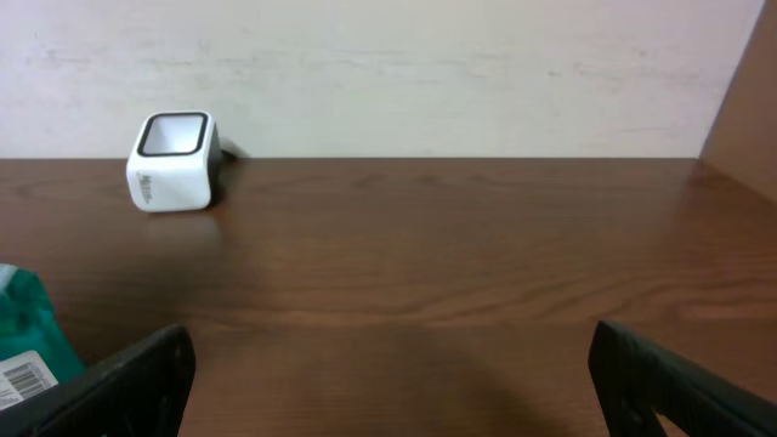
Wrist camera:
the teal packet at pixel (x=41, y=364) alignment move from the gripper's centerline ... Left 16.3 cm and down 7.0 cm.
